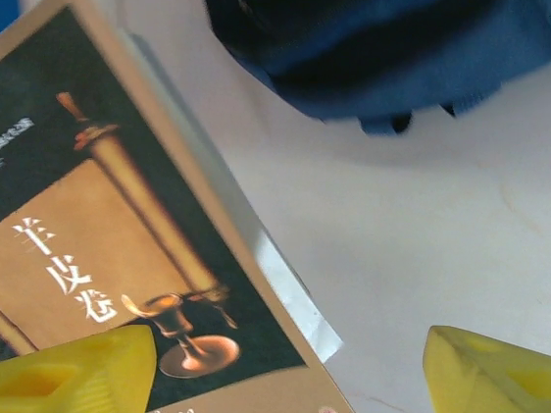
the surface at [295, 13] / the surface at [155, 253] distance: 0.180 meters.
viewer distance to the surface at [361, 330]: 0.298 meters.
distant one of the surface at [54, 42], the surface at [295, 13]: The surface at [295, 13].
